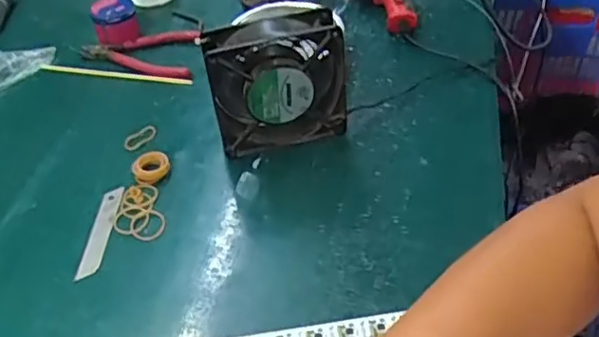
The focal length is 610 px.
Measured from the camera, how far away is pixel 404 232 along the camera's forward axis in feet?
1.626

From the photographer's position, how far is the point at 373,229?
1.647 ft

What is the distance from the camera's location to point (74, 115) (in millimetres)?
631

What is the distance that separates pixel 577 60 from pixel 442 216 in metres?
0.957

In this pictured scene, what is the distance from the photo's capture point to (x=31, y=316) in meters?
0.469

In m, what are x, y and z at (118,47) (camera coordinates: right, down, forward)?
(-0.214, -0.142, 0.714)

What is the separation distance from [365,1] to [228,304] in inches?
17.97

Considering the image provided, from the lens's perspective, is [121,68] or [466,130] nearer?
[466,130]

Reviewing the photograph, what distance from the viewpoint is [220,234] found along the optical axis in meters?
0.512

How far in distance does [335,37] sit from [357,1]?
276 mm

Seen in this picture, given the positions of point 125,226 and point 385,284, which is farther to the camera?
point 125,226

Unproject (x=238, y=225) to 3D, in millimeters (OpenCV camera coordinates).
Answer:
(-52, 48, 519)

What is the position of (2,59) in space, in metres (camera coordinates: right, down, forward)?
(-0.352, -0.129, 0.713)

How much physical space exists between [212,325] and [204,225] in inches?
3.79

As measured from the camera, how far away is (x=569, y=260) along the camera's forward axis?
0.353 m

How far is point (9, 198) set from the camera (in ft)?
1.824

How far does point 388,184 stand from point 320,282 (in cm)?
11.7

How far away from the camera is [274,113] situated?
1.817ft

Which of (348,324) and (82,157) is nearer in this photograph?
(348,324)

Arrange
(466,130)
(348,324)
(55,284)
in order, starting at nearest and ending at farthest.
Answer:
(348,324)
(55,284)
(466,130)

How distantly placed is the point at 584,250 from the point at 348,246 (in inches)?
7.32

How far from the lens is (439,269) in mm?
475

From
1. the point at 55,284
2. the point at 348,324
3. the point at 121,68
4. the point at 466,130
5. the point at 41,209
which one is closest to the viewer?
the point at 348,324
